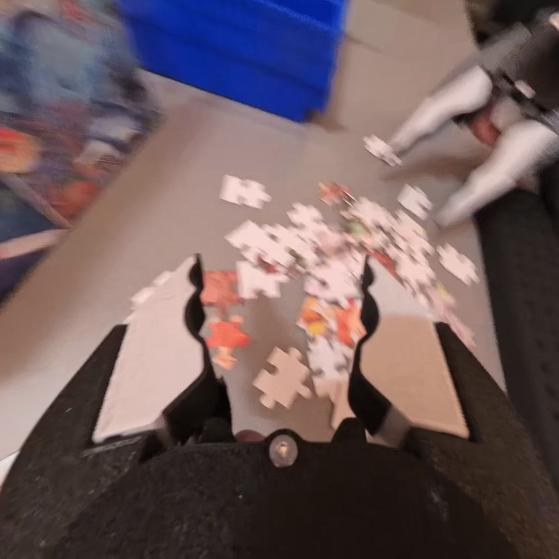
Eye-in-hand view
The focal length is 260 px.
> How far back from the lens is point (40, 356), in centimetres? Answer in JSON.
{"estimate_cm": 18.3}
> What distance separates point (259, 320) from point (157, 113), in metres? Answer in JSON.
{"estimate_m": 0.238}
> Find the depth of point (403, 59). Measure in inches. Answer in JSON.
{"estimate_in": 17.2}
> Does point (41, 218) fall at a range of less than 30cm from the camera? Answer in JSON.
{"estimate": true}
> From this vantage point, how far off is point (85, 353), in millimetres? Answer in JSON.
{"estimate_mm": 189}
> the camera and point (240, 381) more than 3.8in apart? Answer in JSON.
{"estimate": true}
